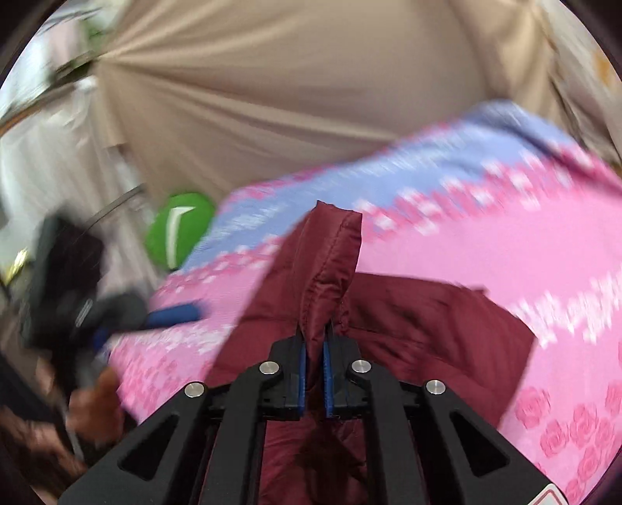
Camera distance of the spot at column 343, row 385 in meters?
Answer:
Its depth is about 0.069 m.
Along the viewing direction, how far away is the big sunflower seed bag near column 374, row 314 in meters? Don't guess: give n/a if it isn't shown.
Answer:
n/a
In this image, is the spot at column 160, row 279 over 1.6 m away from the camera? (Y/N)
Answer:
N
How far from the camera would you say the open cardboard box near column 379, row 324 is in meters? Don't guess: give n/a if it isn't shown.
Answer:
n/a
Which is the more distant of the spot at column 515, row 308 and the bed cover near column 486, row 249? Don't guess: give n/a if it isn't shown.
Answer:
My answer is the bed cover near column 486, row 249.
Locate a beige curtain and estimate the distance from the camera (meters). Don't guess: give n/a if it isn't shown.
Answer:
column 311, row 97, 0.554 m
